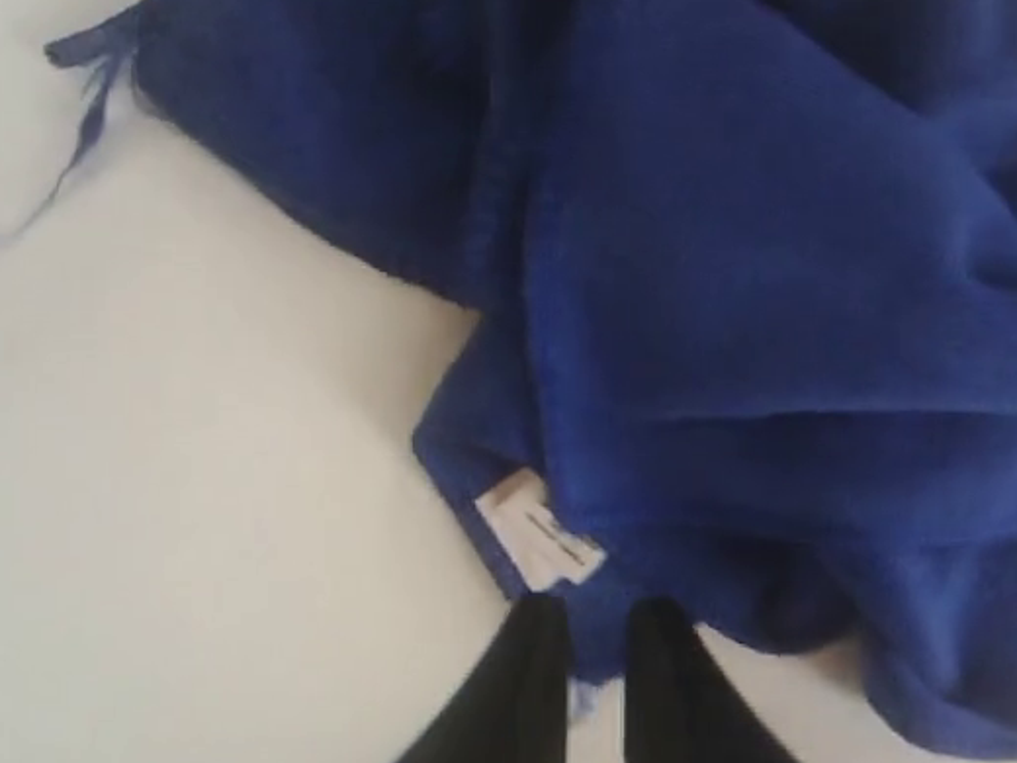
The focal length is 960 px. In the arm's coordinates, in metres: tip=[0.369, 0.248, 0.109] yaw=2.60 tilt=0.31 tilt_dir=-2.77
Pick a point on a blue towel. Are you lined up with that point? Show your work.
Blue towel: pixel (812, 280)
Spot straight below the gripper: (506, 510)
Gap right in the image ~ 0.045 m
Gap up in the image ~ 0.050 m
Image right, in the arm's axes = (cos(yaw), sin(yaw)) = (cos(2.60), sin(2.60)) = (-0.857, 0.516)
Image up, in the arm's axes = (-sin(yaw), cos(yaw)) = (-0.516, -0.857)
Move = gap right * image right + gap up * image up = 0.045 * (-0.857, 0.516) + 0.050 * (-0.516, -0.857) = (-0.064, -0.020) m
Target = tip + move = (0.369, 0.248) + (-0.064, -0.020) = (0.305, 0.228) m
Distance to move = sqrt((-0.064)**2 + (-0.020)**2) = 0.067 m
Lined up (within 0.02 m)? 0.067 >= 0.02, so no
